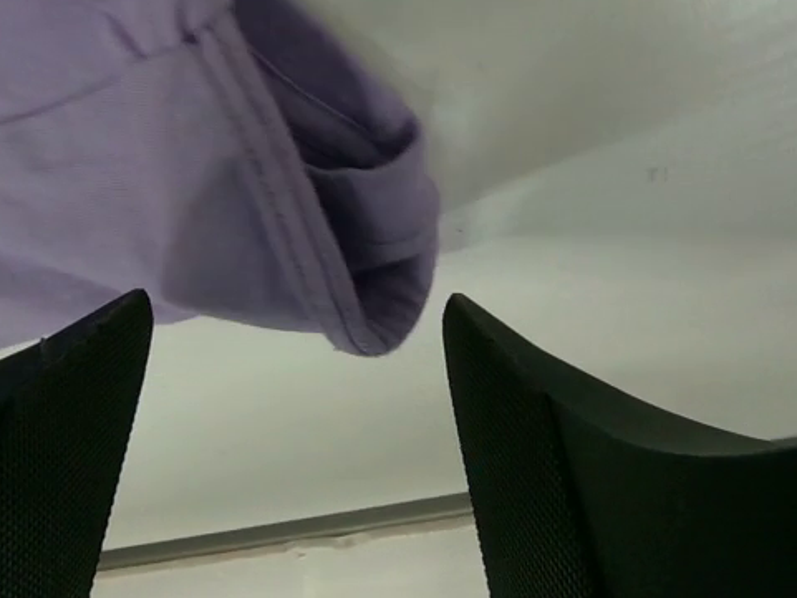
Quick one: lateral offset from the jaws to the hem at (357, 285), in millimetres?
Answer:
right 15 mm
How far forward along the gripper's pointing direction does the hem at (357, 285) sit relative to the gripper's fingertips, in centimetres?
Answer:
about 1.9 cm
